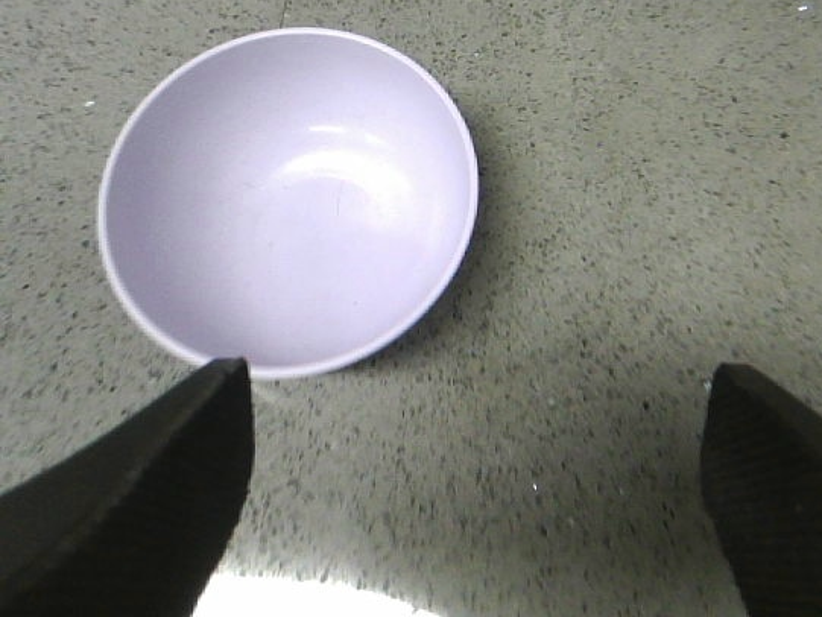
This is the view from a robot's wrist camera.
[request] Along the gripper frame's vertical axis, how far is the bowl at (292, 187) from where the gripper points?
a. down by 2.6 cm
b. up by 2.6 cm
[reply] a
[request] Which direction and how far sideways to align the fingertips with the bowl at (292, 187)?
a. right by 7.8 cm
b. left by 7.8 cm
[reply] b
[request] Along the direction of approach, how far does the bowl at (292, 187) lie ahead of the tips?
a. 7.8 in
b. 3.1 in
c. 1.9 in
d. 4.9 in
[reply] a
